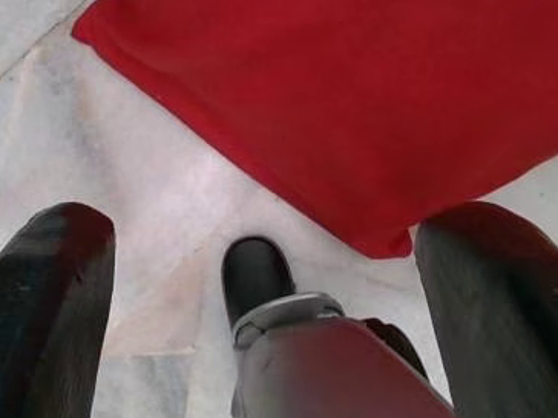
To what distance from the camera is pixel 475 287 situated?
8.5 centimetres

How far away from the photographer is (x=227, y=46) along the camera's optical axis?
413 mm

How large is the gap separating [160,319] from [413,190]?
0.974 feet

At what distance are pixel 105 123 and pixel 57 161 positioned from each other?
62 millimetres

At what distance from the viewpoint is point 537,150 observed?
35.7 cm

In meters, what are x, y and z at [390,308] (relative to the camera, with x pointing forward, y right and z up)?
(0.622, 0.107, -0.098)

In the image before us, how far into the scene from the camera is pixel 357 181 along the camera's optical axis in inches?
18.22

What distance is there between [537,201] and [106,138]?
42.3cm

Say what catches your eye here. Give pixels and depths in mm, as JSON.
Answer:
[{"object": "pillow", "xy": [419, 8], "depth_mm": 305}]

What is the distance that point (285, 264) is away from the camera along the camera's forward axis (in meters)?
0.61

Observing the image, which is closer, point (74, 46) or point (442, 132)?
point (442, 132)

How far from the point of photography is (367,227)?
519 millimetres

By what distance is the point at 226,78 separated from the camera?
0.45 m

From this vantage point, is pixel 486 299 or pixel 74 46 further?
pixel 74 46

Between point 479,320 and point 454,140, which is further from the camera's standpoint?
point 454,140

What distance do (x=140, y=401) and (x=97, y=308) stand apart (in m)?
0.56

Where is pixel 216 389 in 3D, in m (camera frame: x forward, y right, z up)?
(0.612, -0.062, -0.178)

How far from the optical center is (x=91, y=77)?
599 mm
